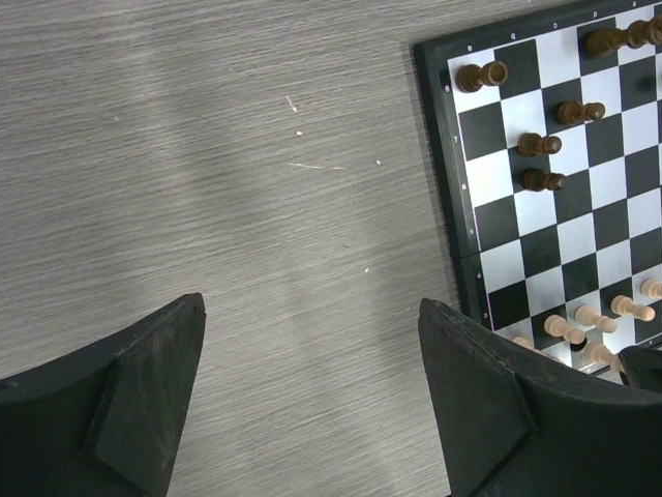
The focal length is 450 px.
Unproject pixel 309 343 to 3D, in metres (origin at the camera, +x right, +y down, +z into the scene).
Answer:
(-0.015, 0.066, 0.311)

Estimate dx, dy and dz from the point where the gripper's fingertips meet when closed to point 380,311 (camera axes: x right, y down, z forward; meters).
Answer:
(0.042, 0.026, 0.171)

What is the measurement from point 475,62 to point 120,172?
225 millimetres

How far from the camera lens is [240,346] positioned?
0.297 meters

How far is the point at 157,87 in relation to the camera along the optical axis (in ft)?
0.815

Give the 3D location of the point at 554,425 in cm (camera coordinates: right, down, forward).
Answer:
(3.3, 2.6, 6.6)

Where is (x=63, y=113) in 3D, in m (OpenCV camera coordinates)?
(-0.146, -0.074, 0.238)

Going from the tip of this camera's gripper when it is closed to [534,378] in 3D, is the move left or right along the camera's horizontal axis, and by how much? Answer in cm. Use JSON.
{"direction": "right", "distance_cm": 4.4}

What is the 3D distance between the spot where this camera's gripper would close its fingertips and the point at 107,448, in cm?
7.9

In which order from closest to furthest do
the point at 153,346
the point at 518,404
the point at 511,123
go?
the point at 518,404
the point at 153,346
the point at 511,123

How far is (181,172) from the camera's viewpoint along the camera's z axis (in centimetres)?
26.2

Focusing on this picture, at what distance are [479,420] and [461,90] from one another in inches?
9.33

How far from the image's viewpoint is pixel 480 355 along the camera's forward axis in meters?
0.095

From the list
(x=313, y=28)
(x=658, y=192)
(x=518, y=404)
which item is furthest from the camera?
(x=658, y=192)

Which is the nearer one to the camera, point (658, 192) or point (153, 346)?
point (153, 346)

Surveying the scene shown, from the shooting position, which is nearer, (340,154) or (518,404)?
(518,404)

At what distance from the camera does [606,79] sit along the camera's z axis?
0.311 metres

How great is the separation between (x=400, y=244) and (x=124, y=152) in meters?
0.185

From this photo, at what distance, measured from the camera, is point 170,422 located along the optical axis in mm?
115

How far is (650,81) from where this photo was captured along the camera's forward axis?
0.322m

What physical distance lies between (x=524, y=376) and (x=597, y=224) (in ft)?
1.007

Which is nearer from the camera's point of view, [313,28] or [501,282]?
[313,28]

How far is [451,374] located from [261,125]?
201 millimetres

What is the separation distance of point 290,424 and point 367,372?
0.067 m

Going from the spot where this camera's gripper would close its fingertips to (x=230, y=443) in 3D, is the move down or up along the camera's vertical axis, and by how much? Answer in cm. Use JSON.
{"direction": "down", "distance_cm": 11.8}

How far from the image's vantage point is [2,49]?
0.733 ft

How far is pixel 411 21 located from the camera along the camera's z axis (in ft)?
0.922
